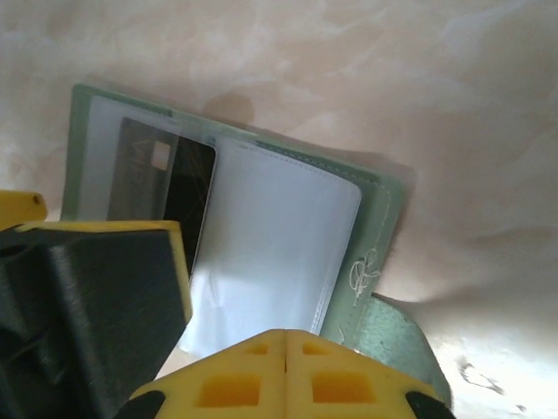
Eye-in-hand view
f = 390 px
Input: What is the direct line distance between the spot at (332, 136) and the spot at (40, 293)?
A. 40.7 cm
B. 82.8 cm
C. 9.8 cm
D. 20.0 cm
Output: C.
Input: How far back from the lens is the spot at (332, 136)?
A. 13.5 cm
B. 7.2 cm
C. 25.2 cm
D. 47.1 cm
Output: A.
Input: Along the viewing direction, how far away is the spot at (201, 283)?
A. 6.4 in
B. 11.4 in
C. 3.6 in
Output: A.
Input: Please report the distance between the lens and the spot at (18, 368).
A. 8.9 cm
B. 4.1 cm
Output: A.
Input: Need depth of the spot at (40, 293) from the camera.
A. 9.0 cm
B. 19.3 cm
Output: A.
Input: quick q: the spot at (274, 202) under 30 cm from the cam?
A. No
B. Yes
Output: B.
